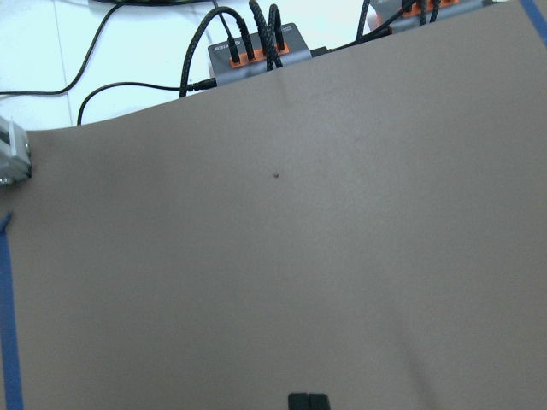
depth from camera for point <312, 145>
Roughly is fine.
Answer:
29 cm.
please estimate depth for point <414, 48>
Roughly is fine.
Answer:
32 cm.
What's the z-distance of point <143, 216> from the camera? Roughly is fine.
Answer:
28 cm.
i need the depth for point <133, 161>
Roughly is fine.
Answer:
29 cm.
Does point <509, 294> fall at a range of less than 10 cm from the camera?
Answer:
No.
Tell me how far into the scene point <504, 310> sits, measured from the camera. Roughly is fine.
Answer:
25 cm.
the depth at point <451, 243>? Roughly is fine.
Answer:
26 cm.
